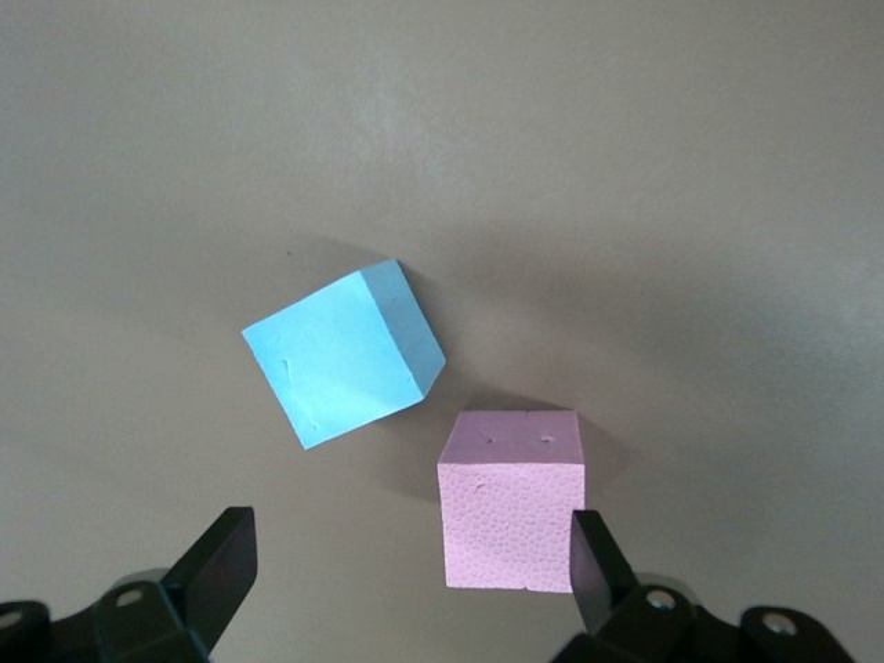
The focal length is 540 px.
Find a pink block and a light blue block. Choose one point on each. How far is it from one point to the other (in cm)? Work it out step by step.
Pink block: at (511, 500), depth: about 22.3 cm
Light blue block: at (340, 355), depth: about 22.2 cm
Offset across the image: about 9.3 cm
Depth offset = 22.3 - 22.2 = 0.1 cm
Straight-line distance = sqrt(offset across the image^2 + depth offset^2) = sqrt(9.3^2 + 0.1^2) = 9.3 cm
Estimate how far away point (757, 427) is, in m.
0.261
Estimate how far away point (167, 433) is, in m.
0.314
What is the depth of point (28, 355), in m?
0.316
